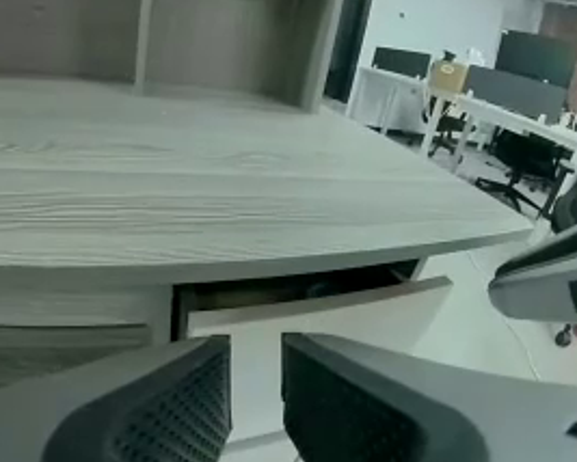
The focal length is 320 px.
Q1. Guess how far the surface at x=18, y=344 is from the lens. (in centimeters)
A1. 43.4cm or so.

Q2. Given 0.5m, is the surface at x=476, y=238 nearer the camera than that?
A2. yep

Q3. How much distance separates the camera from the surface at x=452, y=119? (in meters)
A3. The depth is 3.168m.

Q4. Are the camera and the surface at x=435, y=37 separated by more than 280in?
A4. nope

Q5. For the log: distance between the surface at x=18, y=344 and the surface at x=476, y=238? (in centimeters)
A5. 63.8cm or so.

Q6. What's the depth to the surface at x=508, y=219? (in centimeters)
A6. The camera is 25.6cm from the surface at x=508, y=219.

